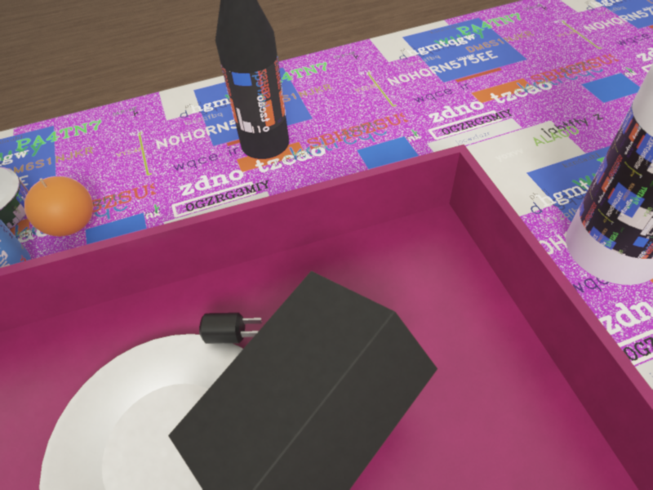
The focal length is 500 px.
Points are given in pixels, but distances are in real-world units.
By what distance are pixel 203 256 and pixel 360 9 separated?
2136 mm

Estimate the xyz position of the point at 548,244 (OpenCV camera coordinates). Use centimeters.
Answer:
(22.0, 0.0, 49.4)

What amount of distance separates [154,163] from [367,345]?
41.4 centimetres

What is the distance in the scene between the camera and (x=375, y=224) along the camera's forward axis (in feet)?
1.70

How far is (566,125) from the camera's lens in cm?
60.3

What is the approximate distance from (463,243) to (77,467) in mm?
384

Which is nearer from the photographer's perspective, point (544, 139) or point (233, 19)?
point (233, 19)

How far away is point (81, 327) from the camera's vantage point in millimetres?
460

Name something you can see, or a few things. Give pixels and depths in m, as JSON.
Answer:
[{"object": "plug", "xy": [225, 327], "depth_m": 0.407}, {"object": "box", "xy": [306, 395], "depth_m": 0.290}]

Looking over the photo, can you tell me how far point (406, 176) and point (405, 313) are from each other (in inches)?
5.10

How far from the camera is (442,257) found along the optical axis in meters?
0.49

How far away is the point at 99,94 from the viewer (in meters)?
1.98

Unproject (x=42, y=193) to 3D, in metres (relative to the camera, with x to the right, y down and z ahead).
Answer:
(-0.281, -0.051, 0.494)

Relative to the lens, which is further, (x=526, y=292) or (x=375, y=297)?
(x=375, y=297)

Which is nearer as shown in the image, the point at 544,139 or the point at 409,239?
the point at 409,239

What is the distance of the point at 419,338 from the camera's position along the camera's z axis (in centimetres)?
43.5

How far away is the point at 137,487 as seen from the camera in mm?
368

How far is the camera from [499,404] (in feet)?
1.30
